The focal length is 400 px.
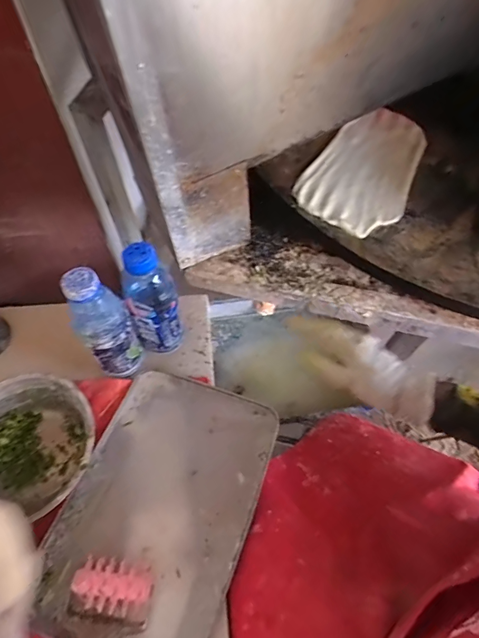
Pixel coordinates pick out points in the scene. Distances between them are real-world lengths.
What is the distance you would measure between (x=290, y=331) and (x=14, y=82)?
3.100 feet

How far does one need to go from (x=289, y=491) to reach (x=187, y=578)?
7.89 inches

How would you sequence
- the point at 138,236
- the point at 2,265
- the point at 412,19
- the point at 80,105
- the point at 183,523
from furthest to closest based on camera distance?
the point at 2,265 > the point at 138,236 > the point at 80,105 > the point at 183,523 > the point at 412,19

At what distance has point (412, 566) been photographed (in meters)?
0.477

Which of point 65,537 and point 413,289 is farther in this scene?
point 413,289

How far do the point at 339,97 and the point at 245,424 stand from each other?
0.447 m

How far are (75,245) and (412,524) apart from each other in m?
1.209

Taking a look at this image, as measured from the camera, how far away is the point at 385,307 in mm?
617

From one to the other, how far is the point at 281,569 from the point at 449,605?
0.620 ft

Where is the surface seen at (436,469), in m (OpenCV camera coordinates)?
(0.274, 0.210, 0.554)

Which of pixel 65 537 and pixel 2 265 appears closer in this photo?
pixel 65 537

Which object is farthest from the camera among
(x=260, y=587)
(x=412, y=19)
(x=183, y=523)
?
(x=183, y=523)

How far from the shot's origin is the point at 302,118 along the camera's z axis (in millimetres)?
464

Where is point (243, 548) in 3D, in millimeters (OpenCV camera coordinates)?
(6, 293, 507)

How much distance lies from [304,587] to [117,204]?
3.008ft

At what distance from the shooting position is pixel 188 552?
0.509 m

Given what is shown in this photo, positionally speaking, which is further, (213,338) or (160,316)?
(213,338)

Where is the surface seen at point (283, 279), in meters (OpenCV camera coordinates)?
(0.069, -0.063, 0.625)

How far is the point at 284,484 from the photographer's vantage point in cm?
63.1

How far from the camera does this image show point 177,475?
1.824ft

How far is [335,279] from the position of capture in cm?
62.5

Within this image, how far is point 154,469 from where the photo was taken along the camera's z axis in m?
0.560

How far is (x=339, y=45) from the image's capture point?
401mm
